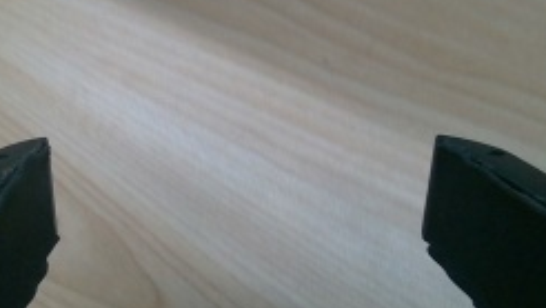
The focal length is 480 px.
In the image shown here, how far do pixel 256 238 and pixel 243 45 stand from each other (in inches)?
2.91

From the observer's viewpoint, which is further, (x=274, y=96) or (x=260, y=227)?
(x=274, y=96)

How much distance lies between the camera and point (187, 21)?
18.0 cm

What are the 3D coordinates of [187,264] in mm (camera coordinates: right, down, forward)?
(-24, 31, 134)

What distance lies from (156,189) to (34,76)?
0.06 metres

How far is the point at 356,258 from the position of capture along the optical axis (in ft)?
0.47

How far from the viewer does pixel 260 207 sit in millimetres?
146

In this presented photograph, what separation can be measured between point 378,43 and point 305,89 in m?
0.04

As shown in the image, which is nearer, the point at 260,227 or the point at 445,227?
the point at 445,227

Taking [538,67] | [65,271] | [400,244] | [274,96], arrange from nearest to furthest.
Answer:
[65,271]
[400,244]
[274,96]
[538,67]

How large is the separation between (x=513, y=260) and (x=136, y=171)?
103 millimetres

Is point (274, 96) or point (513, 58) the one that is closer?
point (274, 96)

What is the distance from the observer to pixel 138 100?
0.16 meters

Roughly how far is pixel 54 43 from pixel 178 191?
0.251 feet

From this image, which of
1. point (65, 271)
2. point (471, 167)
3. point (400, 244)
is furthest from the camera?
point (400, 244)

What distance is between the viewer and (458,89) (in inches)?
7.11

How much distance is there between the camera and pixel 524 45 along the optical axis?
0.20 m

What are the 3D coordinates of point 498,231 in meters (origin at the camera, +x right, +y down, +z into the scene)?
(0.034, 0.012, 0.081)

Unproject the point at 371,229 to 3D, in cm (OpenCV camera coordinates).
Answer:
(2.8, 2.2, 14.8)

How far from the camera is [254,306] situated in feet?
0.43

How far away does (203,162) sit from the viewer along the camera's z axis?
151mm

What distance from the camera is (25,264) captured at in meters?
0.08

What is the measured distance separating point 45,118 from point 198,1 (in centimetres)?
7.6
